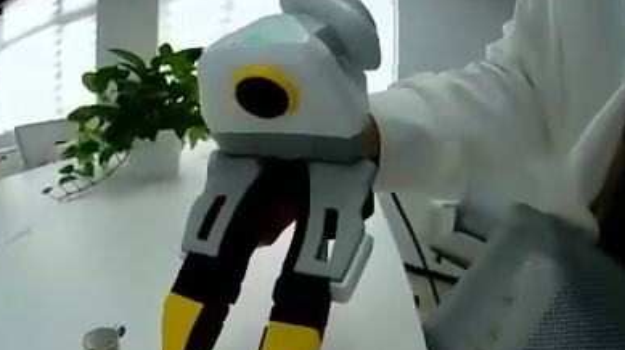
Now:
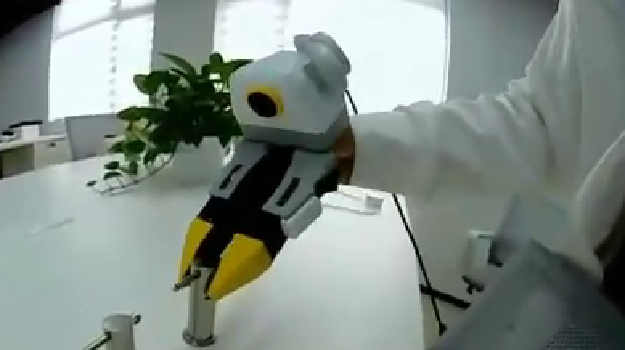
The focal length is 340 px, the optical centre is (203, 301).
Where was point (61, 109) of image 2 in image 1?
[9, 121]
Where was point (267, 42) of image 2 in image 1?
[214, 31]
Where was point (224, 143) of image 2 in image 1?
[180, 135]
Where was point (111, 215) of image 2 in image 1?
[71, 222]
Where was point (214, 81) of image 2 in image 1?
[165, 72]
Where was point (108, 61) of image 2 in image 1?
[53, 67]
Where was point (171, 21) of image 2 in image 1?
[113, 21]
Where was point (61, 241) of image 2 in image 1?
[23, 255]
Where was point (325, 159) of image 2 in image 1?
moved
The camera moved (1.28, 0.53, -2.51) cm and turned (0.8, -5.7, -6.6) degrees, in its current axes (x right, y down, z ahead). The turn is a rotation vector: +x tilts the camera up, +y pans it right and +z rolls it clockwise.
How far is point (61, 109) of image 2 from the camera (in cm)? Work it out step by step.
In image 1: (9, 121)
Lens distortion: too large to triangulate
Estimated depth: about 339.9 cm
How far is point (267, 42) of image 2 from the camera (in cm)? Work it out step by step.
In image 1: (214, 31)
Lens distortion: too large to triangulate
Estimated depth: about 198.6 cm
